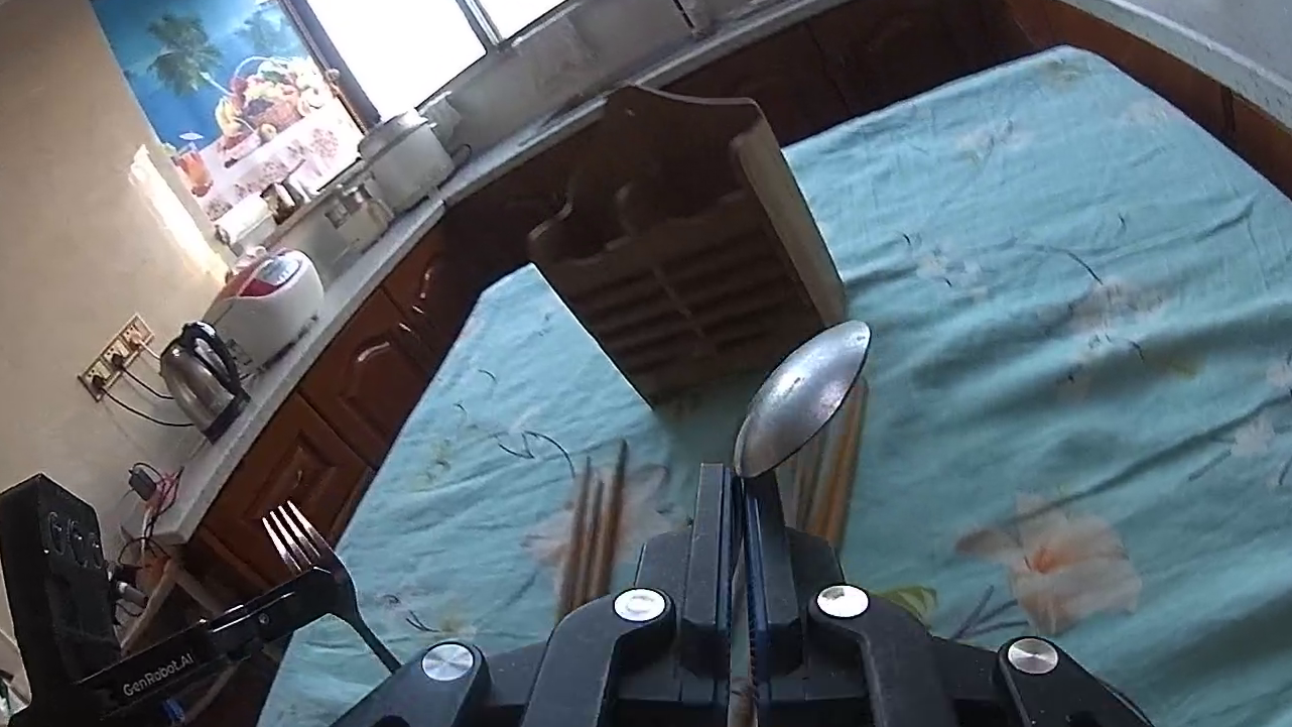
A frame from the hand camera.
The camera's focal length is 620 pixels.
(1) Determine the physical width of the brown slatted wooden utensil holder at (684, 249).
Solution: 6.1 inches
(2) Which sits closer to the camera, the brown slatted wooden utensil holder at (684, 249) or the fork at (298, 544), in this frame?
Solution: the fork
